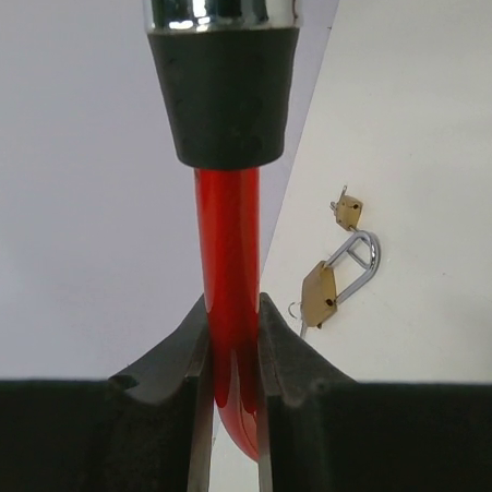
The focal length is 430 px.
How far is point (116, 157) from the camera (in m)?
0.560
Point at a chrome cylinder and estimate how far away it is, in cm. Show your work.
Location: (179, 6)
Edges: (144, 6), (295, 6)
Apparent span = 295 - 144 = 151 px
True span ≈ 2.3 cm
Depth = focal length × true span / apparent span = 430 × 2.3 / 151 = 6.5 cm
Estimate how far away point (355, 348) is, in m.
0.378
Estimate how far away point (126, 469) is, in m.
0.043
